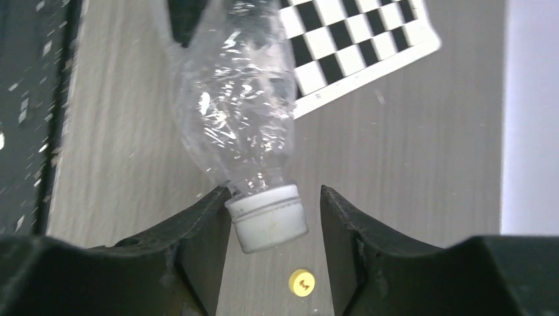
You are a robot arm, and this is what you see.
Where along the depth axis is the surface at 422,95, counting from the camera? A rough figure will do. Around 46 centimeters.
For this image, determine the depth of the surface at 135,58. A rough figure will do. Around 28 centimeters.
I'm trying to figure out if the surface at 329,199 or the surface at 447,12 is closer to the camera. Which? The surface at 329,199.
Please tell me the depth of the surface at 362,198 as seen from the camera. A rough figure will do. Around 40 centimeters.
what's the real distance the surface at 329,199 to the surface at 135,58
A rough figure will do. Around 26 centimeters.
